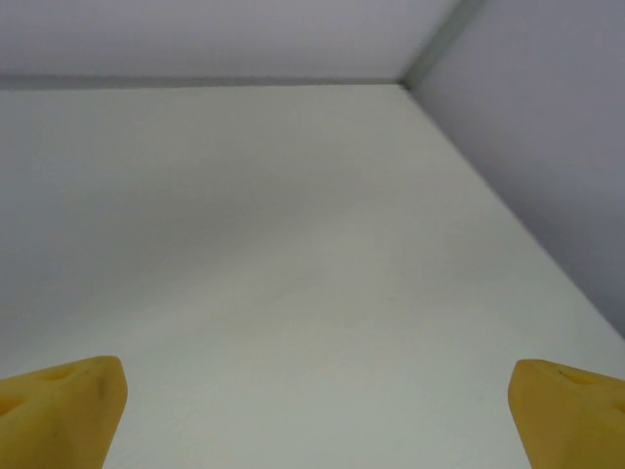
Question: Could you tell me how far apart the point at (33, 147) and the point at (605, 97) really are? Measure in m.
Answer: approximately 0.72 m

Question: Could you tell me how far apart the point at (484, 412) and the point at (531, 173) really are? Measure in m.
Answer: approximately 0.44 m

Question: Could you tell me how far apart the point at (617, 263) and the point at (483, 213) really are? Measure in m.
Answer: approximately 0.22 m

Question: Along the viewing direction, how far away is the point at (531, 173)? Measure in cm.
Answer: approximately 65 cm

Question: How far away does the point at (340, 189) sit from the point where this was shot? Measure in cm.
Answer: approximately 48 cm

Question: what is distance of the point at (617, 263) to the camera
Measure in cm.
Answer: approximately 60 cm

